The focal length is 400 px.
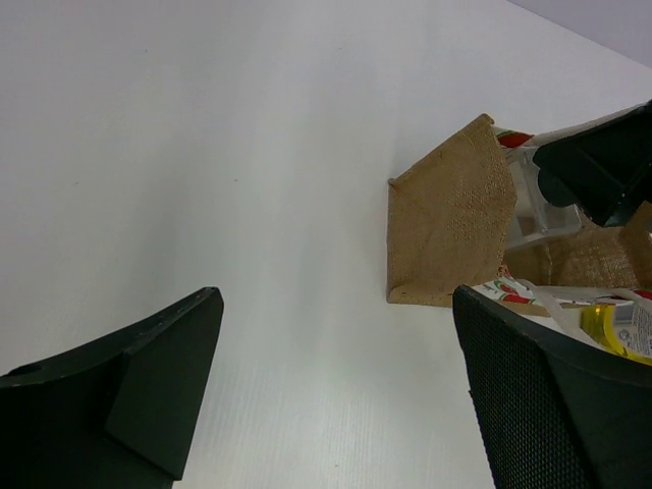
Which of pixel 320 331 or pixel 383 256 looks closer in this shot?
pixel 320 331

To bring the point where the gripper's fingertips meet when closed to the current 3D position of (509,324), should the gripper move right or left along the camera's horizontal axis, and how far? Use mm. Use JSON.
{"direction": "right", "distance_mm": 45}

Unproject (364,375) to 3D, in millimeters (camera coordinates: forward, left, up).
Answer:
(389, -32, -127)

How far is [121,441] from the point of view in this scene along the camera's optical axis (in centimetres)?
8.2

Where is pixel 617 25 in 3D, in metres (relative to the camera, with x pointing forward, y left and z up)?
(0.612, -0.445, 0.340)

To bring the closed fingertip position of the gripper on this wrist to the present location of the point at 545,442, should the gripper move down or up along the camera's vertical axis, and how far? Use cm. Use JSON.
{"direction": "down", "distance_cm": 2.2}

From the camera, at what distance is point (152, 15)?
413 millimetres

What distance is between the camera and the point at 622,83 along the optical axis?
0.66 meters

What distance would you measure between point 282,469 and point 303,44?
0.45 m

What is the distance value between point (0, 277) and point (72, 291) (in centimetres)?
5.2

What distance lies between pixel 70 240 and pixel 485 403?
1.142 ft

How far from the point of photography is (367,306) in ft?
1.34

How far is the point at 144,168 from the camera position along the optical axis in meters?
0.37

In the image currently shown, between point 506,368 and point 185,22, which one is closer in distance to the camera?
point 506,368

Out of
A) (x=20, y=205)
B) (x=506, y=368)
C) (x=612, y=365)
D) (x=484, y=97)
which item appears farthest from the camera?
(x=484, y=97)

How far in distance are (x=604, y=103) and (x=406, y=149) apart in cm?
39.3

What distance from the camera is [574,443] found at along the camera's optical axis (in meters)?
0.07

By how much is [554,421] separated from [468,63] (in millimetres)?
569

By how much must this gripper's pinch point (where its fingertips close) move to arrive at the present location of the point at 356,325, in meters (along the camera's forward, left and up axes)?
(0.249, -0.024, -0.061)

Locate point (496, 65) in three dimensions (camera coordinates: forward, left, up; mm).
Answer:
(566, -237, 258)

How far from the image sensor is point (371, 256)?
16.66 inches

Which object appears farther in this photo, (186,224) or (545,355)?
(186,224)

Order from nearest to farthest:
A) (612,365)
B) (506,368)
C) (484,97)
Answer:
(612,365)
(506,368)
(484,97)

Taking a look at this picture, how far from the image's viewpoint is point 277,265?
0.39 metres

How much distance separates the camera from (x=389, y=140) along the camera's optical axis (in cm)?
47.0

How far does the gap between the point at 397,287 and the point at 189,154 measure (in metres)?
0.24

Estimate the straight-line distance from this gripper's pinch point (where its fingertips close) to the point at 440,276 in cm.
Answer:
21.6
